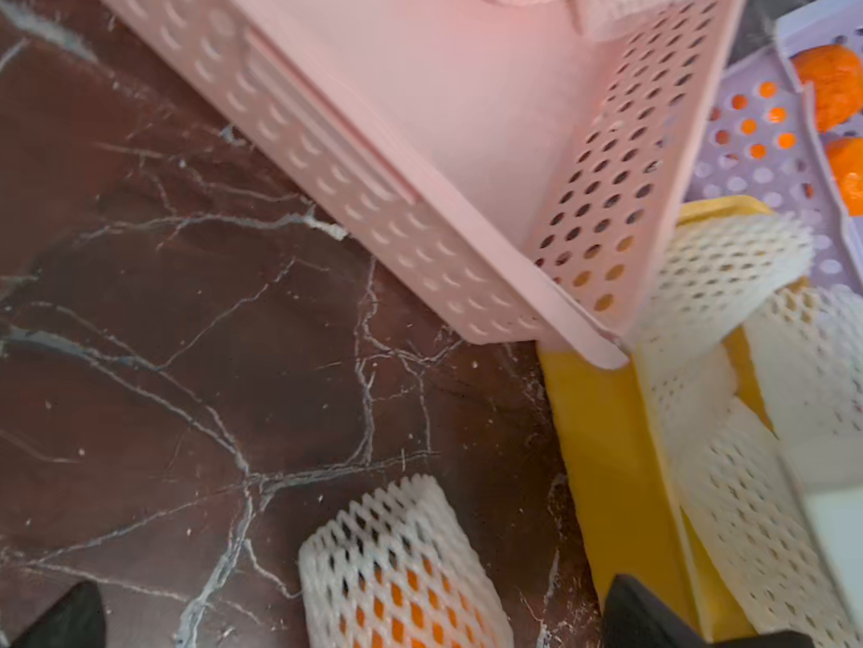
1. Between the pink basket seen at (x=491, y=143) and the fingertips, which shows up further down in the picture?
the fingertips
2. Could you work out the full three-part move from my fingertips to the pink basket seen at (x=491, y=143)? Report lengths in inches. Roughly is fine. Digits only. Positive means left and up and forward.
-3, 1, 9
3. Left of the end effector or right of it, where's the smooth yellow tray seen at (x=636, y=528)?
right
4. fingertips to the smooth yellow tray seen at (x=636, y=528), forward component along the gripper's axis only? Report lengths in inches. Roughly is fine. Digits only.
4
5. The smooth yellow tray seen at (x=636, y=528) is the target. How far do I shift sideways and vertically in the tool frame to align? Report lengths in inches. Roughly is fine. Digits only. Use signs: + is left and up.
-5, -4
